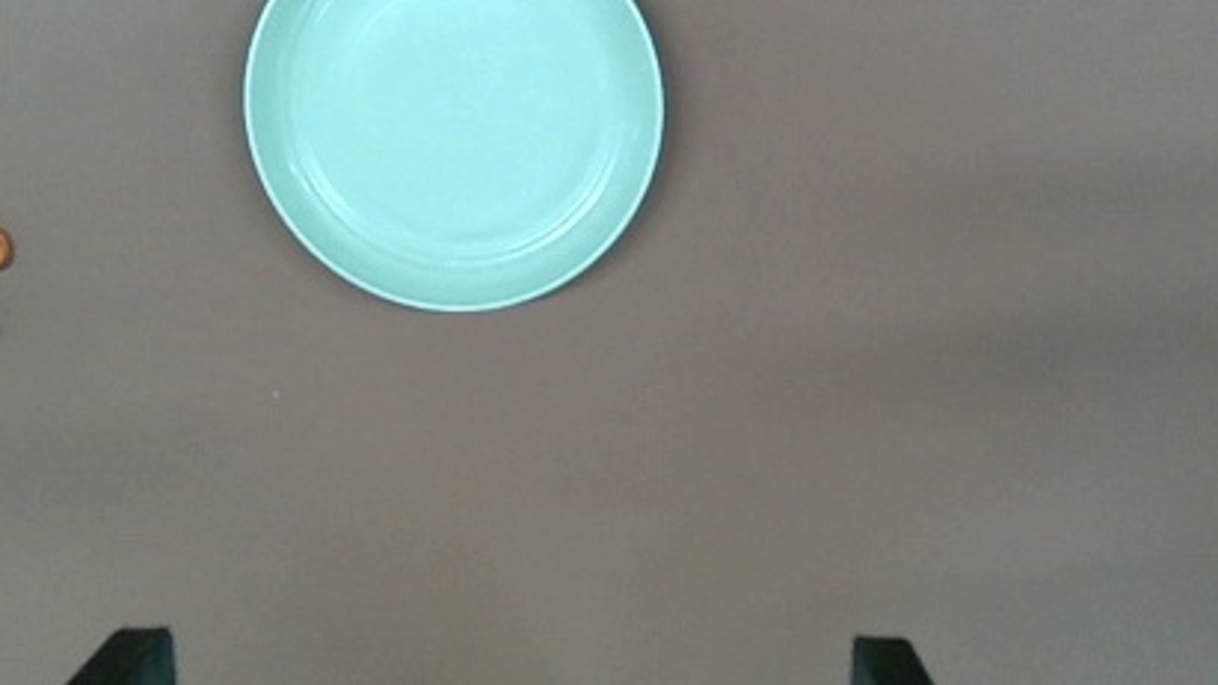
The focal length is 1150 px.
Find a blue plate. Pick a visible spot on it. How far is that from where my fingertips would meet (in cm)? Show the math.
Where the fingertips would meet: pixel (524, 662), depth ~ 16.4 cm
Blue plate: pixel (451, 78), depth ~ 56.0 cm
Ahead = object depth - fingertip depth = 56.0 - 16.4 = 39.6 cm
Right of the fingertips ~ -6.1 cm
Down from the fingertips ~ -14.1 cm
Straight-line distance = sqrt(ahead**2 + right**2 + down**2) = sqrt(39.6**2 + (-6.1)**2 + (-14.1)**2) = 42.5 cm
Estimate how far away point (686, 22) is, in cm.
55.8
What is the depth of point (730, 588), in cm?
63.9
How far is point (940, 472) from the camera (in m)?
0.621
